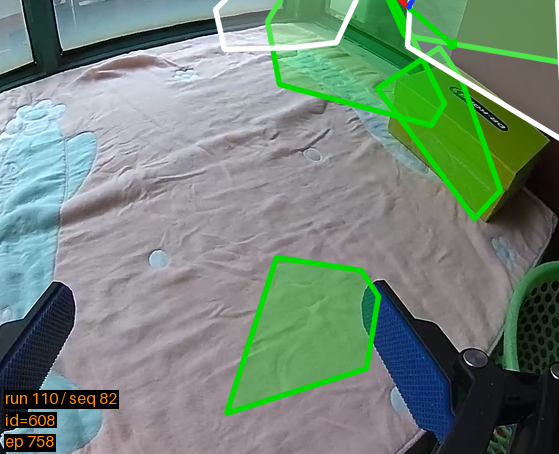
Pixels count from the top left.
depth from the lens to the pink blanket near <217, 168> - 16 inches.
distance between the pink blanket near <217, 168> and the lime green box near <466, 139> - 12 inches.
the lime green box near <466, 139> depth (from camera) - 15 inches.
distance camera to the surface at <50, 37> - 19 inches.
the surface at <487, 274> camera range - 14 inches.
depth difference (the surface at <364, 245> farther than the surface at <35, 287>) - 4 inches.
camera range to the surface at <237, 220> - 14 inches.
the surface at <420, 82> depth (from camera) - 17 inches.
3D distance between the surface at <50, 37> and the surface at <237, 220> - 20 inches.
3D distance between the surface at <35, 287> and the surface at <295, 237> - 10 inches.
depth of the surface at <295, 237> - 14 inches.
